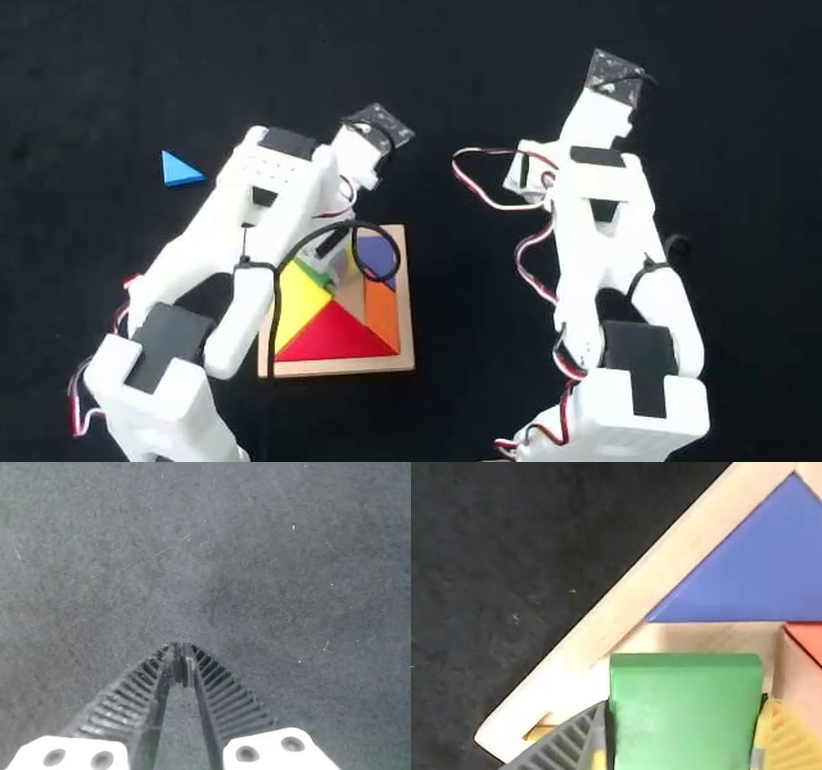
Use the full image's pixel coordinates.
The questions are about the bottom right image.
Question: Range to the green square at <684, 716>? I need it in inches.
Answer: Roughly 4.3 inches.

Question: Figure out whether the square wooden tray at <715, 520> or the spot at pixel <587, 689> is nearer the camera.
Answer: The nearer one is the square wooden tray at <715, 520>.

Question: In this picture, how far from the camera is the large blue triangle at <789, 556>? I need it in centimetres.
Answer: Approximately 11.1 centimetres.

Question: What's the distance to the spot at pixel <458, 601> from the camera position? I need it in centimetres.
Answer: It's 12.7 centimetres away.

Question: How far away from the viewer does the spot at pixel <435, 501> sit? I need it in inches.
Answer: It's about 4.6 inches away.

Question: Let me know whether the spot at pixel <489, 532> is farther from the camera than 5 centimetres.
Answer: yep

